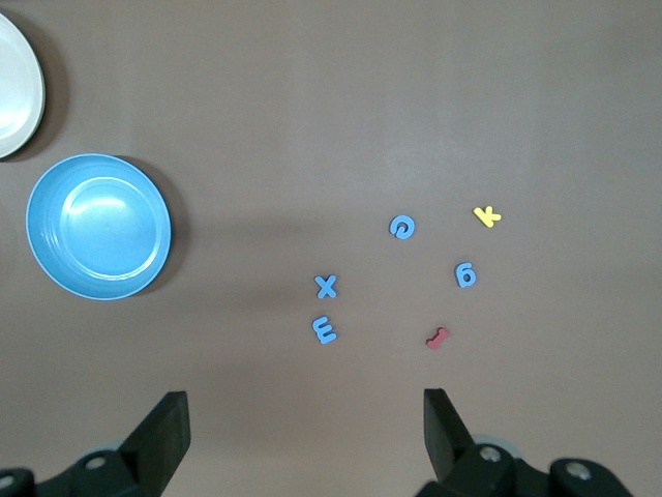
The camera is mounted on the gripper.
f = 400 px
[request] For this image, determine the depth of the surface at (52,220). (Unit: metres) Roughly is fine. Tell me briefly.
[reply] In this image, the depth of the surface at (52,220) is roughly 0.55 metres.
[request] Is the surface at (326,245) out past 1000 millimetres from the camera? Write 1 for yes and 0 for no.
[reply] 0
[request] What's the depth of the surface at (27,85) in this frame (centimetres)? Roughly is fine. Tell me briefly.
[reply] The depth of the surface at (27,85) is 53 centimetres.
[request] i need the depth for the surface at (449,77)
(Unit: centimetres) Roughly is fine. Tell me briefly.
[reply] Seen from the camera, the surface at (449,77) lies at a depth of 52 centimetres.
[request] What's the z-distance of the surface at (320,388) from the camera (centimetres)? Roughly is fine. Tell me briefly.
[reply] Along the camera's viewing axis, the surface at (320,388) is 59 centimetres out.
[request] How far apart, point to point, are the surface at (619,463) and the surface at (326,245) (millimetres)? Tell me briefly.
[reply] The real-world distance between the surface at (619,463) and the surface at (326,245) is approximately 542 millimetres.
